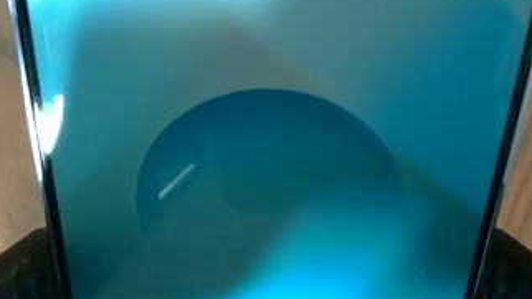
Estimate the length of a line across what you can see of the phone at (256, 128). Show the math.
Actual size ≈ 7.1 cm
Opposite edges: (30, 128), (517, 128)
Apparent size = 517 − 30 = 487 px
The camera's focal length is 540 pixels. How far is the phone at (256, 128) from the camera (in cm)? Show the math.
Distance = focal length × actual size / apparent size = 540 × 7.1 / 487 = 7.9 cm
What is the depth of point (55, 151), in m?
0.080
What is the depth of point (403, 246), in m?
0.085
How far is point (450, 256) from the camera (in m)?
0.086
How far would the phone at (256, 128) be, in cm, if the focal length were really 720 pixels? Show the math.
Distance = focal length × actual size / apparent size = 720 × 7.1 / 487 = 10.5 cm
